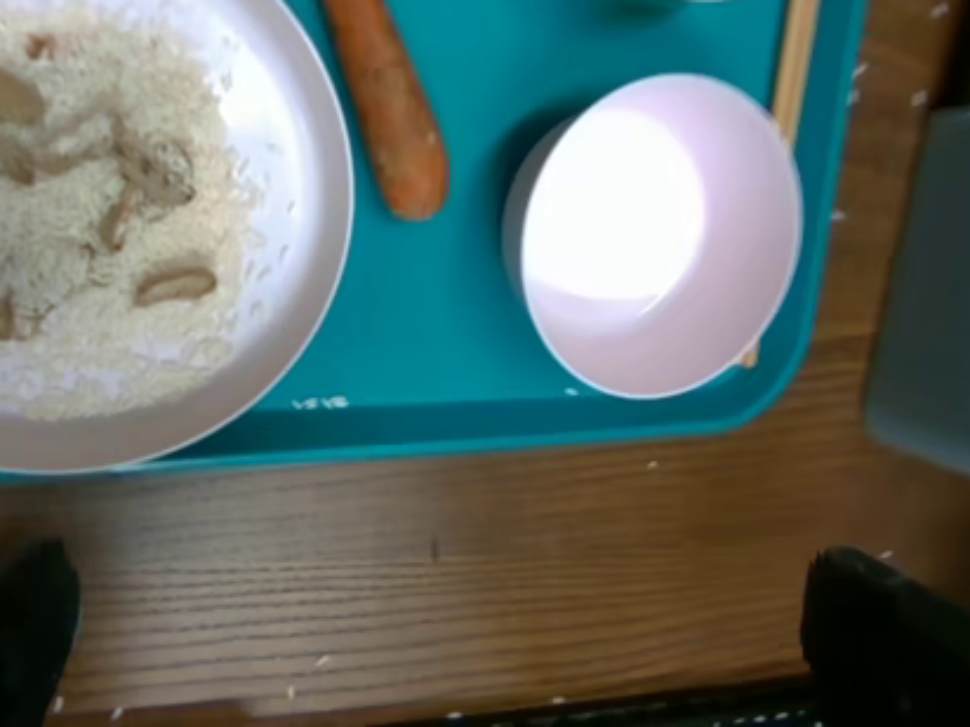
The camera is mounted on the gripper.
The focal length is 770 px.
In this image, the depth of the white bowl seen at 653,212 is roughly 12.8 in.
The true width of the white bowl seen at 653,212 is 4.6 in.
